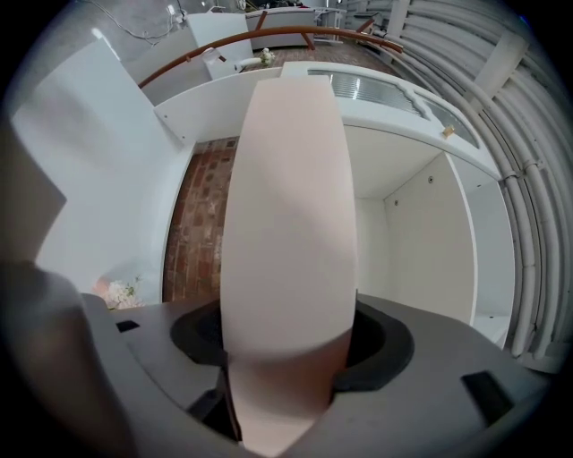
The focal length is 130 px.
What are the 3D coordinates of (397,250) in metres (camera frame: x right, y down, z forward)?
(0.295, 0.067, 0.300)

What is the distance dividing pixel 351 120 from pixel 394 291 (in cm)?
41.5

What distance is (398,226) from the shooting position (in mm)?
300

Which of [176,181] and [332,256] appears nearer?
[332,256]

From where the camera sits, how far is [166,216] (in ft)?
1.373

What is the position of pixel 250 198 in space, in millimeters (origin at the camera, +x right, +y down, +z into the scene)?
(-17, -13, 60)

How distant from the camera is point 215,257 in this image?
453 millimetres

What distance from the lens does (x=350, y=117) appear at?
159mm

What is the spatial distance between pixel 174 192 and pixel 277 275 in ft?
2.034

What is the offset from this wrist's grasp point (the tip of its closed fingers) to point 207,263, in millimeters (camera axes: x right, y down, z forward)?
(-290, 87, 343)

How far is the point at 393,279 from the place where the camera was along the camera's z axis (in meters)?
0.307

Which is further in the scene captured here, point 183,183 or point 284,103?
point 183,183

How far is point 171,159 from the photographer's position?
452mm

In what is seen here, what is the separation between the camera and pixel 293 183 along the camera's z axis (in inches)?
2.37

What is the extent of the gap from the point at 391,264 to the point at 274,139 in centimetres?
42.6

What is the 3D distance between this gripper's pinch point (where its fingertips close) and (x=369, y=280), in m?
0.332

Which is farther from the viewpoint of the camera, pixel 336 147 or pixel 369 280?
pixel 369 280

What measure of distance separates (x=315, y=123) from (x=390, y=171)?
271 mm

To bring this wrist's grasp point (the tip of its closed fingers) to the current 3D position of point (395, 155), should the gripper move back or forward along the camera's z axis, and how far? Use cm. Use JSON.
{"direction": "forward", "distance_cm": 8.6}

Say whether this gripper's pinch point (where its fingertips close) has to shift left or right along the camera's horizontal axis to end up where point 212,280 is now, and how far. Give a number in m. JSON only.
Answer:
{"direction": "left", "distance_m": 0.262}

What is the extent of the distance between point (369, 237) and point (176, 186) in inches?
28.49

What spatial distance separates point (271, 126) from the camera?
0.068 metres

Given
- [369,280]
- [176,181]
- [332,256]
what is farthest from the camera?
[176,181]

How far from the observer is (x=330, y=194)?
2.34 inches

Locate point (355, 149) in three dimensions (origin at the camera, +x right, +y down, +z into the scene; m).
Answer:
(0.116, -0.129, 0.198)

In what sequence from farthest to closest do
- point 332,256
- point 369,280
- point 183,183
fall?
point 183,183 > point 369,280 > point 332,256
